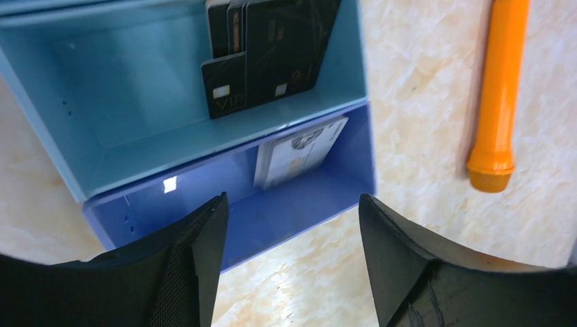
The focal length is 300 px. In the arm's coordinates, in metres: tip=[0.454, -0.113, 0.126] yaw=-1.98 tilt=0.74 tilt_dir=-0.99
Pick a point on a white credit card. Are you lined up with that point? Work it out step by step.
White credit card: pixel (293, 154)
Where the gripper would land if lowered straight down: (238, 158)
Error right in the image ≈ 0.026 m
Error up in the image ≈ 0.010 m
Image right, in the arm's axes = (cos(yaw), sin(yaw)) = (cos(-1.98), sin(-1.98)) = (-0.398, -0.917)
Image up, in the arm's axes = (-sin(yaw), cos(yaw)) = (0.917, -0.398)
Move = error right · image right + error up · image up = 0.026 · (-0.398, -0.917) + 0.010 · (0.917, -0.398) = (-0.001, -0.028) m
Goal = tip + move = (0.454, -0.113) + (-0.001, -0.028) = (0.453, -0.141) m
Length of the move = √((-0.001)² + (-0.028)²) = 0.028 m
Lined up (within 0.02 m)? 0.028 ≥ 0.02, so no
